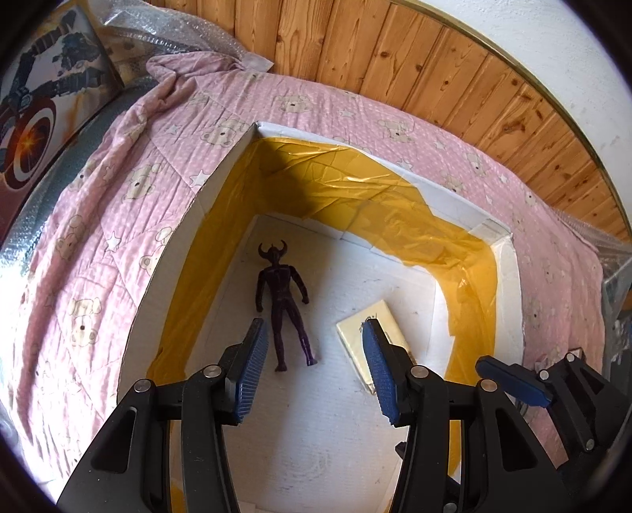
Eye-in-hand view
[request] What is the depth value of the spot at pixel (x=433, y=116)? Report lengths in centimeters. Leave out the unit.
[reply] 39.4
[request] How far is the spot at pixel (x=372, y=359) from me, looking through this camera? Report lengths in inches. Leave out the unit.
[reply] 3.9
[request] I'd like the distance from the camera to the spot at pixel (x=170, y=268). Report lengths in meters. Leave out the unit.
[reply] 0.113
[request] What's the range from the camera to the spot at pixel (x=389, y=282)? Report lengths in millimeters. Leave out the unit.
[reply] 251
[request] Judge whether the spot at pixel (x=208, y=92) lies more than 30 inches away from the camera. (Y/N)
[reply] N
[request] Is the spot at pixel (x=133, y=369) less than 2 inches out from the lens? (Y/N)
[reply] N
